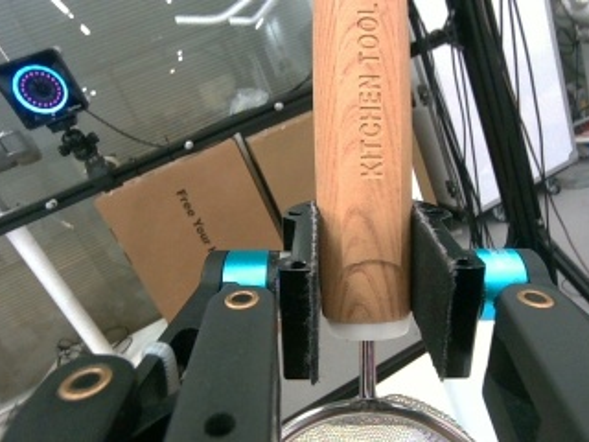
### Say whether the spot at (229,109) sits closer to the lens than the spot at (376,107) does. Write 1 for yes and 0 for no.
0

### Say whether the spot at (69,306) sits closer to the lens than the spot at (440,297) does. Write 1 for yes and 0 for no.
0

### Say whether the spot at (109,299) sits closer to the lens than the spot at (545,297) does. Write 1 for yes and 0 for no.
0

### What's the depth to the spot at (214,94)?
Its depth is about 2.23 meters.

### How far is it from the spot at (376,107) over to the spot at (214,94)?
About 2.28 meters, straight-line.

